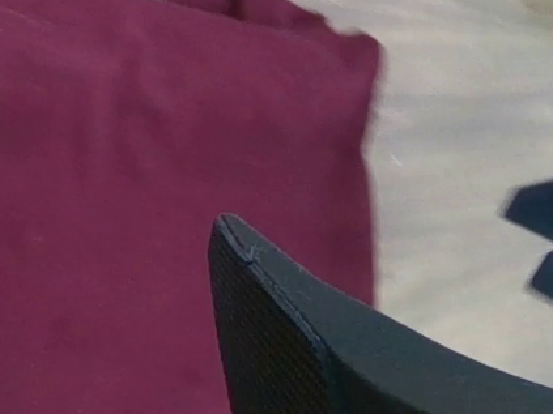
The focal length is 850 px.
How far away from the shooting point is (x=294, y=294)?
10.7cm

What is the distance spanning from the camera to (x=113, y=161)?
0.299 metres

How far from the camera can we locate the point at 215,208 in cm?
33.9

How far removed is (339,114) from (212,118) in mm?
68

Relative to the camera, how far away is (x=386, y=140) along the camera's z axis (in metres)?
0.420

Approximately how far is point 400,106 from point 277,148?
9.5cm

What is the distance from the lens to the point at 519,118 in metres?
0.499

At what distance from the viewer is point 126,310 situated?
1.010 feet

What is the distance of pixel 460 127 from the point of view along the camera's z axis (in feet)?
1.515

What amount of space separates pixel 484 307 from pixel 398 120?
0.382 feet

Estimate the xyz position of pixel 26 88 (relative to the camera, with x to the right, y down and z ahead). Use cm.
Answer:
(-8.0, -3.8, 26.4)

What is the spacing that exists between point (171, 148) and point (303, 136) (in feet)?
0.221

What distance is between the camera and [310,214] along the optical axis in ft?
1.240

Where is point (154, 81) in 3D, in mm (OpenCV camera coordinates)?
(-44, -45, 304)

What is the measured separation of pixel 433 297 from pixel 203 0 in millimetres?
197

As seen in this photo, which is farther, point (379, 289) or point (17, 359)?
point (379, 289)

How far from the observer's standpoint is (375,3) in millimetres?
413

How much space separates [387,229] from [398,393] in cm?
35.0

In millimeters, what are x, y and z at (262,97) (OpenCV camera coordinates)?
(-7, -43, 339)
